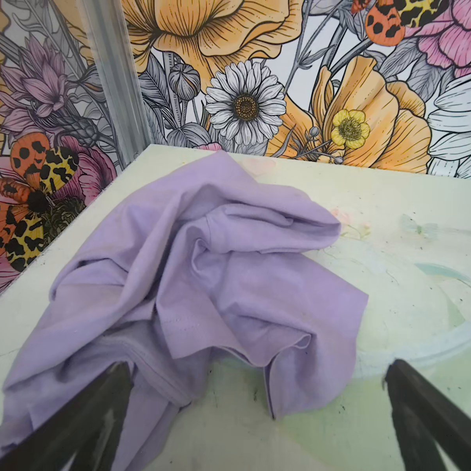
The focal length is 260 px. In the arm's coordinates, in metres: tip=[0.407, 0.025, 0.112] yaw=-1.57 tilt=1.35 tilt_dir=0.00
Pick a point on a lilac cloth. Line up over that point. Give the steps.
Lilac cloth: pixel (188, 275)
Where the gripper would land: (251, 458)
Gap right in the picture ≈ -0.048 m
Gap up in the picture ≈ 0.088 m
Picture right, in the arm's axes = (cos(yaw), sin(yaw)) = (cos(-1.57), sin(-1.57)) = (0.001, -1.000)
Picture up, in the arm's axes = (-sin(yaw), cos(yaw)) = (1.000, 0.001)
Move = gap right · picture right + gap up · picture up = -0.048 · (0.001, -1.000) + 0.088 · (1.000, 0.001) = (0.088, 0.048) m
New position = tip + move = (0.407, 0.025) + (0.088, 0.048) = (0.495, 0.073) m
Distance to move = √(0.088² + 0.048²) = 0.100 m
Lined up already (within 0.02 m)? 0.100 ≥ 0.02, so no
